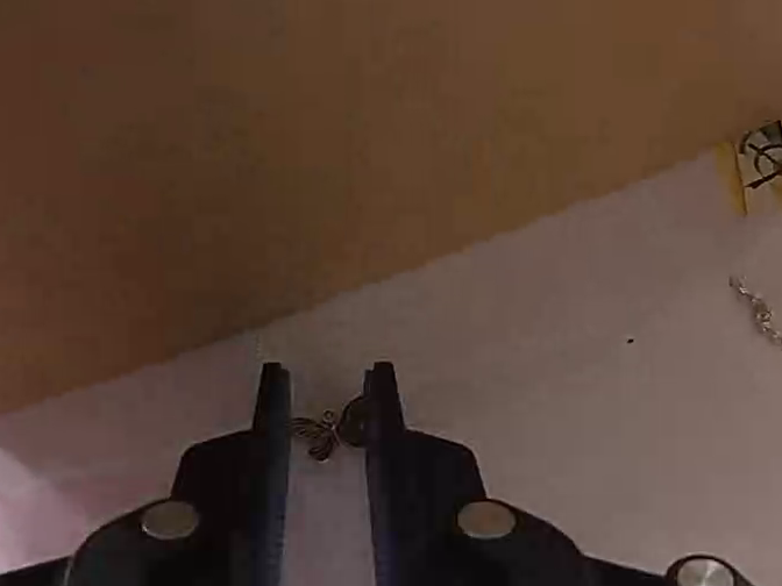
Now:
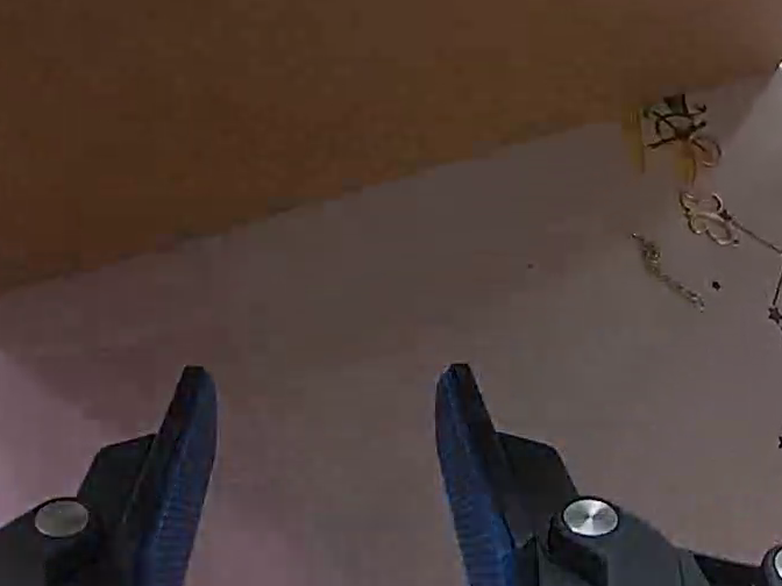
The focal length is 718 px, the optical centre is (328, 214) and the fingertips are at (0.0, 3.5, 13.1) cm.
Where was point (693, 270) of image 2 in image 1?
out of view
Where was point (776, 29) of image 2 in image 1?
out of view
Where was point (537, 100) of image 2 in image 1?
[625, 148]
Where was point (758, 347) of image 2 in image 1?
out of view
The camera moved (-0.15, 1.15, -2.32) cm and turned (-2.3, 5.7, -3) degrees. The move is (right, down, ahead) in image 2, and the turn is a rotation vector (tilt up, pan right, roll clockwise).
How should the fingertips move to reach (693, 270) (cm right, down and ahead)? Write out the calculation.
In image 1: out of view, so can't triangulate
Estimated depth ≈ 18.1 cm
Right of the camera ≈ 10.2 cm
Down from the camera ≈ 1.5 cm
Offset = (right, down, depth) − fingertips = (10.2, 1.5, 18.1) − (0.0, 3.5, 13.1) = (10.2, -2.0, 5.0) cm
Would the fingertips close on that exact spot? no
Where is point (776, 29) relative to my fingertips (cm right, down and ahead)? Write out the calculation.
In image 1: out of view, so can't triangulate
Estimated depth ≈ 21.5 cm
Right of the camera ≈ 16.1 cm
Down from the camera ≈ -6.7 cm
Offset = (right, down, depth) − fingertips = (16.1, -6.7, 21.5) − (0.0, 3.5, 13.1) = (16.1, -10.2, 8.4) cm
Would the fingertips close on that exact spot? no
